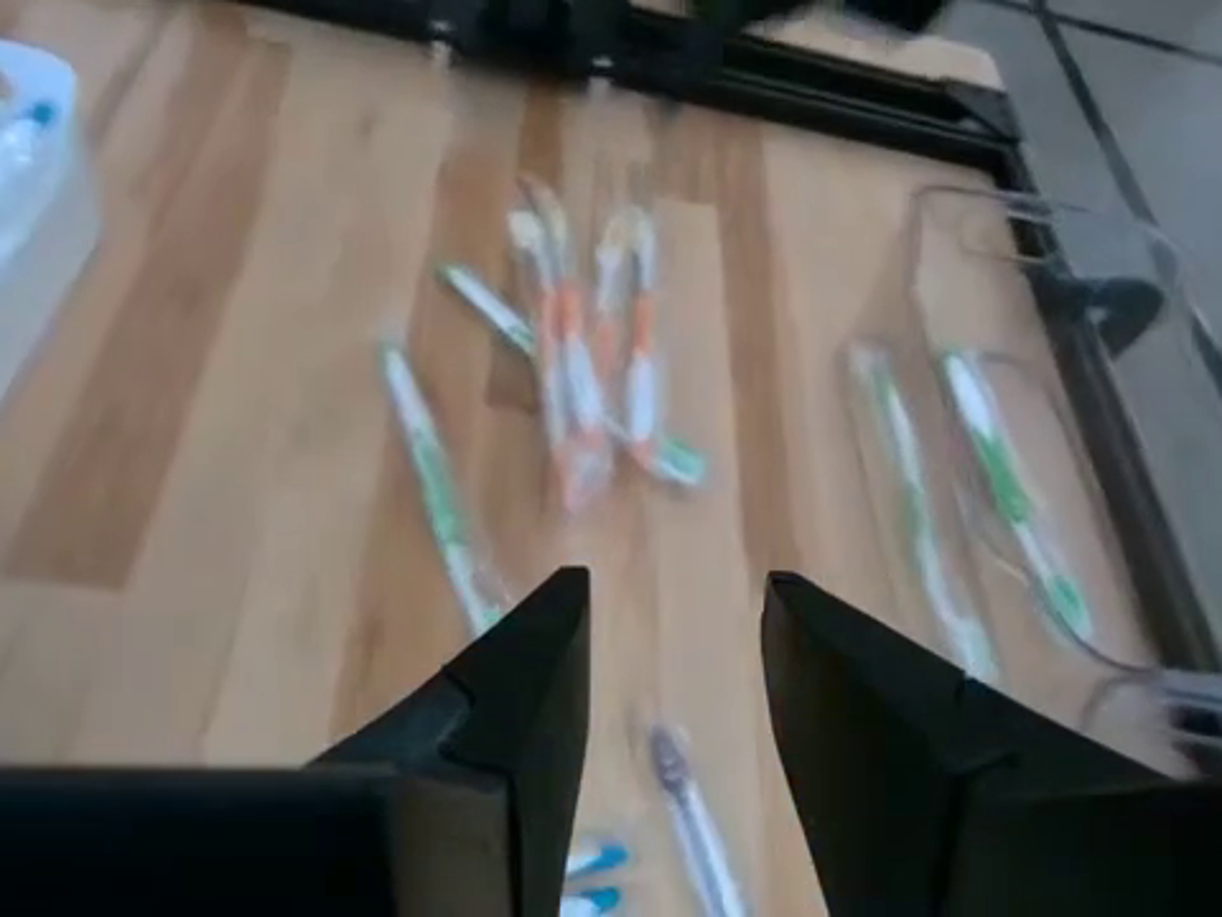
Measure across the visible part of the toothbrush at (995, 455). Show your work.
Real size ≈ 18.1 cm
Edge pixels: (948, 352), (1079, 639)
Size in the image = √((1079 - 948)² + (639 - 352)²) = 315 px
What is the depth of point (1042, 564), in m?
0.433
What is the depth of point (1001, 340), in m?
0.528
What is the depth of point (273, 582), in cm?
33.8
